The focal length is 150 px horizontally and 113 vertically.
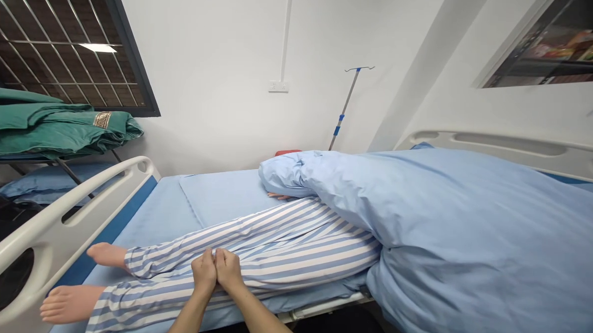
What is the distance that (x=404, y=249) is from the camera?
41.5cm

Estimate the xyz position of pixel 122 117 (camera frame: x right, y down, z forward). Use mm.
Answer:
(-1189, -459, 792)

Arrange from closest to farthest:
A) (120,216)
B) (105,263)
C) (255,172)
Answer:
(105,263), (120,216), (255,172)

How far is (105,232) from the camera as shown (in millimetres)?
380

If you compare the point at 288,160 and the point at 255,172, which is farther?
the point at 255,172

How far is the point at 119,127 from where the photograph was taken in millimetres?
747

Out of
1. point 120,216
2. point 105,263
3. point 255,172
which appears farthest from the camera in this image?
point 255,172

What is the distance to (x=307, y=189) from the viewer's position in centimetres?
72.2

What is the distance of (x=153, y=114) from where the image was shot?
98.4 cm

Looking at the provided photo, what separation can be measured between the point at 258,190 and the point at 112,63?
157.1 cm

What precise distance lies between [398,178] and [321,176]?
0.202m

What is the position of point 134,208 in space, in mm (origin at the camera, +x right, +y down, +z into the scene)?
(-758, 266, 544)

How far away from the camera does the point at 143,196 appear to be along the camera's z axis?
63.2 centimetres

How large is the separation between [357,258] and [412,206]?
0.789 feet

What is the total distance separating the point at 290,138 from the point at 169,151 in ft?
3.557

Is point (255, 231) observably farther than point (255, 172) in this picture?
No

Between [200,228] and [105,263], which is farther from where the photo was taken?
[200,228]

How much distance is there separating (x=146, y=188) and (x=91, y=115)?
703mm

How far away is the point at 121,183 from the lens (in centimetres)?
49.3

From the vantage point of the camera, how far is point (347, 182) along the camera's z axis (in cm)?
54.5

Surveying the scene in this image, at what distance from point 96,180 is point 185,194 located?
39.2cm

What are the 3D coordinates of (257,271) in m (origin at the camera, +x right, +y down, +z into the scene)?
(-0.101, 0.368, 0.386)

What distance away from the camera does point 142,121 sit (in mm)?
967
